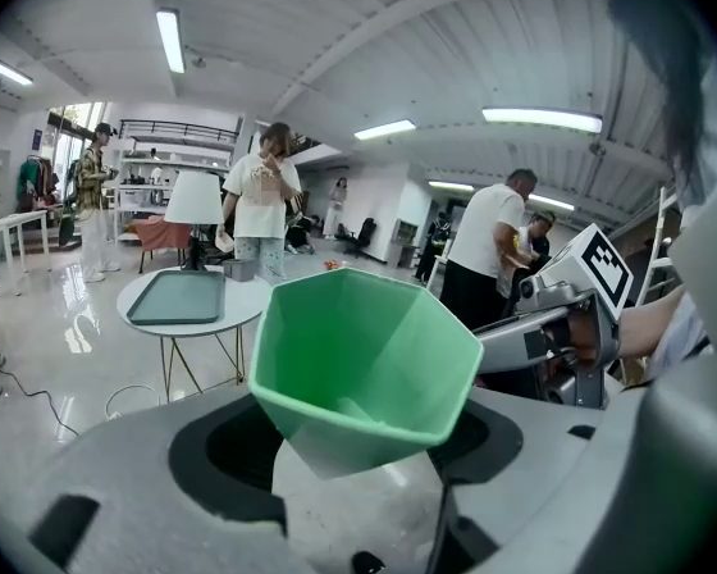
Please compute the straight-line distance between the spot at (325, 168) and the spot at (414, 190). Give it in meters.
~3.06 meters

Locate a round counter and estimate the distance from the camera (meters).
(255, 309), 0.50 meters

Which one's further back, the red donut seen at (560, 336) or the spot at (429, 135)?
no red donut in view

Where in the image do you see the tray, and how far from the camera (in meters)?
(178, 297), 0.42 meters

Can you tell how much farther the camera is from the spot at (211, 258) than from the spot at (257, 244) (meters)?
~0.96 meters

